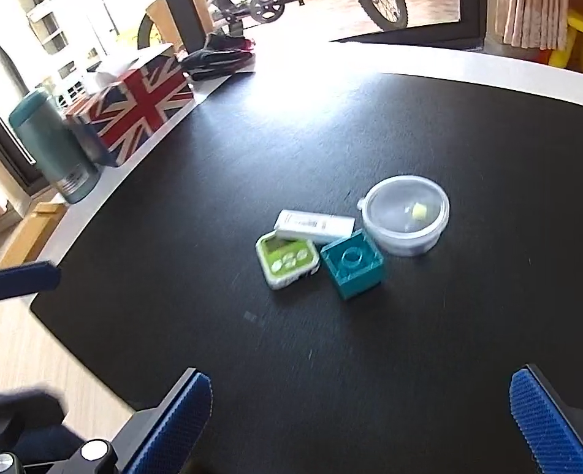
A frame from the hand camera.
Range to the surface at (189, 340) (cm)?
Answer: 26.1 centimetres
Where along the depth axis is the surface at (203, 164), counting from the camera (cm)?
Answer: 40.2 centimetres
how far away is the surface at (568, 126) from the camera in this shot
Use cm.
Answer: 29.0 centimetres
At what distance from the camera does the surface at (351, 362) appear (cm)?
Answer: 21.5 centimetres
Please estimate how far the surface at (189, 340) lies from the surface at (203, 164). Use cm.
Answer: 20.8 centimetres
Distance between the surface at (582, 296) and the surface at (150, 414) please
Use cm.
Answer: 24.7 centimetres
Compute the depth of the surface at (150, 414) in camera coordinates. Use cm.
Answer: 8.7 centimetres
